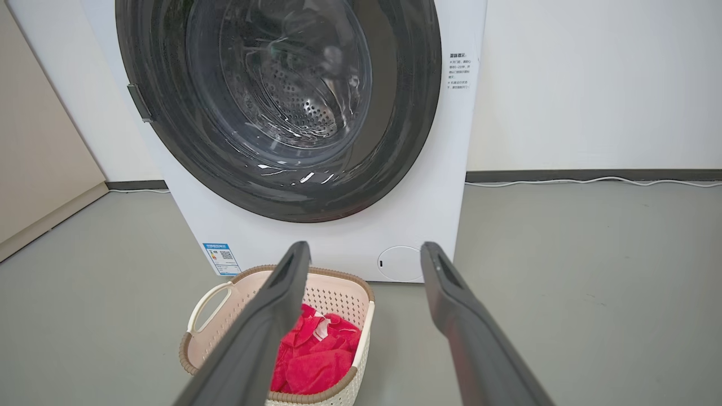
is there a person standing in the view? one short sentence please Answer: no, there's nobody in view.
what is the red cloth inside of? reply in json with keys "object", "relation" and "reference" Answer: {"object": "red cloth", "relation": "in", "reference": "laundry basket"}
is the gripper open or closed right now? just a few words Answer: it's open
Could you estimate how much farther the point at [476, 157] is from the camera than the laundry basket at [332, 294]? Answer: 15.2 inches.
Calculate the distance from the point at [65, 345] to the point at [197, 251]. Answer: About 15.0 inches apart.
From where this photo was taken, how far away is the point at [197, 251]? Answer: The point at [197, 251] sits about 35.9 inches away.
